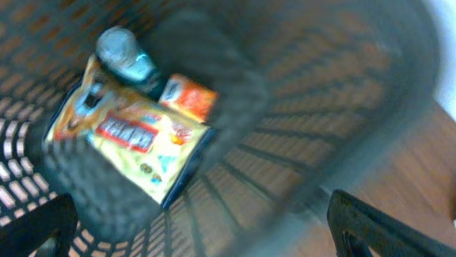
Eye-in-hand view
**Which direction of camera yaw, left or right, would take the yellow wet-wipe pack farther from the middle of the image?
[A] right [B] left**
[A] right

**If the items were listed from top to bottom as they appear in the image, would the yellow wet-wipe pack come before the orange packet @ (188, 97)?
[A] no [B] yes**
[A] no

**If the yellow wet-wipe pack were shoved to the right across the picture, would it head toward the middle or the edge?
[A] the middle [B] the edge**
[A] the middle

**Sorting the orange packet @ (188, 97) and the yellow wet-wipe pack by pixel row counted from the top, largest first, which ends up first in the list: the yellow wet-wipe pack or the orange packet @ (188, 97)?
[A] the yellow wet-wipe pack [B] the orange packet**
[A] the yellow wet-wipe pack

